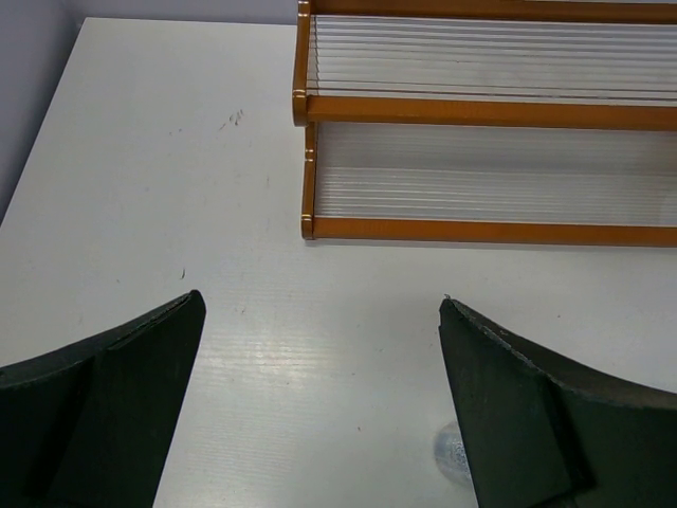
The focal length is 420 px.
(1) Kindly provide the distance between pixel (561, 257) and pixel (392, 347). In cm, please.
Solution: approx 21.6 centimetres
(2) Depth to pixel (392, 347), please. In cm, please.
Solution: It's roughly 41.8 centimetres from the lens.
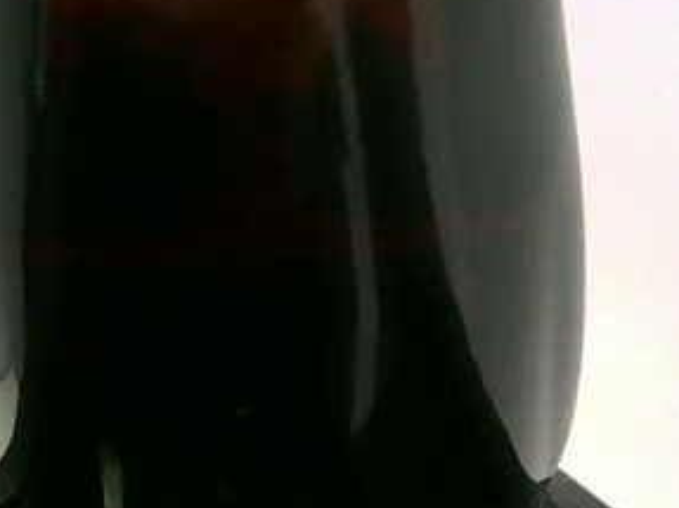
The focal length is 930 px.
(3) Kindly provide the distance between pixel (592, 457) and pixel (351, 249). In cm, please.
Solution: approx 39.5 centimetres
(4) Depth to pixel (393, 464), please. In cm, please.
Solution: It's roughly 8.5 centimetres from the lens.
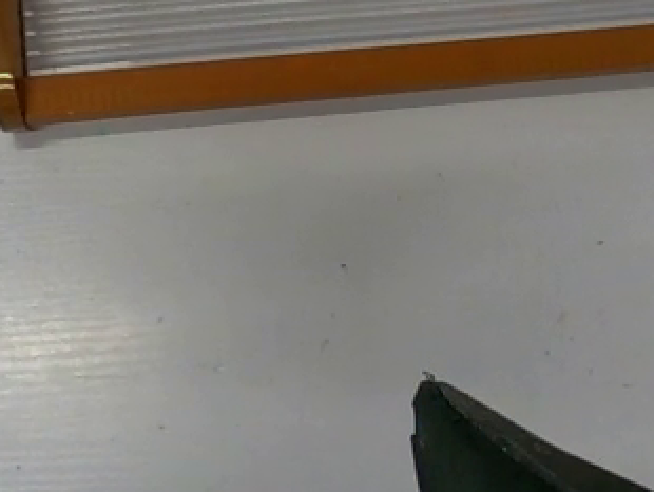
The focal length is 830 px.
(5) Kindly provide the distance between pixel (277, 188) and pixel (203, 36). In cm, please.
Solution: approx 8.3 centimetres
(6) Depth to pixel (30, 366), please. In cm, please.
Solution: It's roughly 35.3 centimetres from the lens.
